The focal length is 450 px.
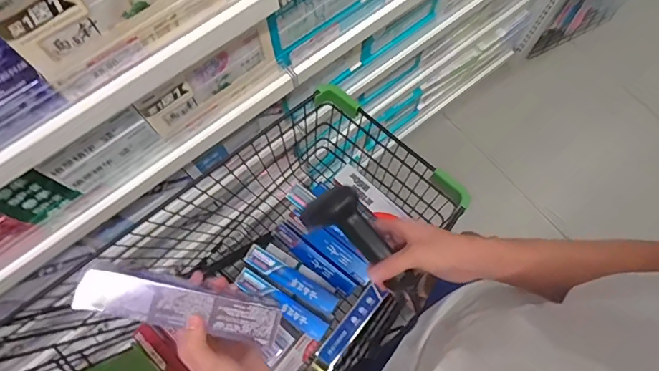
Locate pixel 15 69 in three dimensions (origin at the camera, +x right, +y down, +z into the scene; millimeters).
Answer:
(-356, -131, 506)

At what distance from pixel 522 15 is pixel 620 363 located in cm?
137.8

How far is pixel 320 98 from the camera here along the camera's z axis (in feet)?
2.734

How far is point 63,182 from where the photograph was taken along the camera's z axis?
2.089 feet

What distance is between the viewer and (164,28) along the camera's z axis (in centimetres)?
53.8

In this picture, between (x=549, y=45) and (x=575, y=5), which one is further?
(x=549, y=45)

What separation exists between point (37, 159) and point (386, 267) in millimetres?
462

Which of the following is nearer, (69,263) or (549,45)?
(69,263)

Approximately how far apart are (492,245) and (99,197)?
59.5cm

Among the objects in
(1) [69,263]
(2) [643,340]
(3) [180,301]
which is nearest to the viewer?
(2) [643,340]

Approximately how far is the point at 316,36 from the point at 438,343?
1.734 ft

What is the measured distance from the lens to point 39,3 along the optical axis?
1.380ft

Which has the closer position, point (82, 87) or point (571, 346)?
point (571, 346)

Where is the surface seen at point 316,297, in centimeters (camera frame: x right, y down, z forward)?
(-2.6, 23.5, 93.6)

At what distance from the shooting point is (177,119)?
695mm

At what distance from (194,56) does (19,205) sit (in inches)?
12.39

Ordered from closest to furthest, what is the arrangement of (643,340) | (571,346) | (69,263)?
(643,340), (571,346), (69,263)

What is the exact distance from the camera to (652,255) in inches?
17.03

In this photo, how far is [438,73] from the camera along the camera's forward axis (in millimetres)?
1347

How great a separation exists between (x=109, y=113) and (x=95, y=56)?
114mm

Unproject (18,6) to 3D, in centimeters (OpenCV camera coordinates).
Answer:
(-28.4, -16.4, 40.8)

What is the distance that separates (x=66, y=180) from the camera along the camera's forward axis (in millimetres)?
636

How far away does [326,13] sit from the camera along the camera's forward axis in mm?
750
